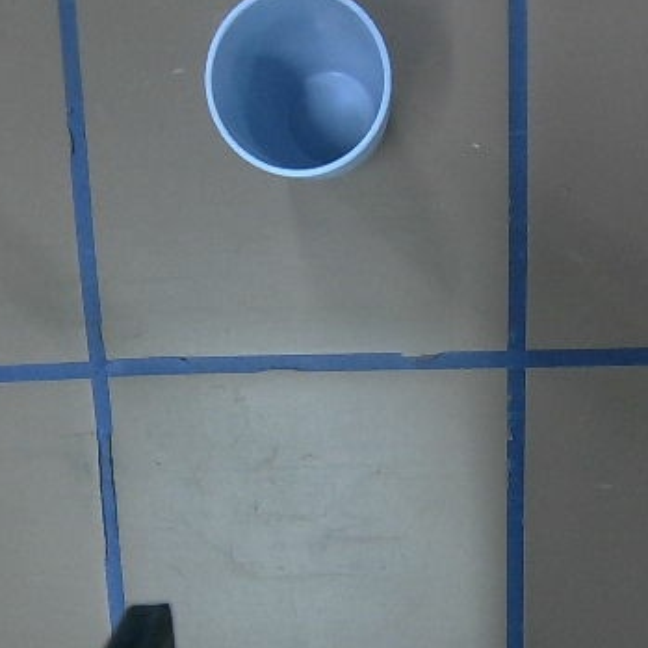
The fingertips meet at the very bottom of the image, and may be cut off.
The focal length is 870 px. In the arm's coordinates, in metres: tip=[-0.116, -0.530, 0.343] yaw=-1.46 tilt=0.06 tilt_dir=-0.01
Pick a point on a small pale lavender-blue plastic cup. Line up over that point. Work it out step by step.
Small pale lavender-blue plastic cup: at (296, 71)
Spot straight below the gripper: (402, 388)
Offset right in the picture ≈ -0.054 m
Offset up in the picture ≈ 0.171 m
Picture right, in the arm's axes = (cos(yaw), sin(yaw)) = (cos(-1.46), sin(-1.46)) = (0.111, -0.994)
Picture up, in the arm's axes = (-sin(yaw), cos(yaw)) = (0.994, 0.111)
Move = offset right × picture right + offset up × picture up = -0.054 × (0.111, -0.994) + 0.171 × (0.994, 0.111) = (0.164, 0.073) m
Goal = tip + move = (-0.116, -0.530) + (0.164, 0.073) = (0.048, -0.457) m
Length of the move = √(0.164² + 0.073²) = 0.180 m
Lined up before moving (within 0.02 m)? 0.180 ≥ 0.02, so no
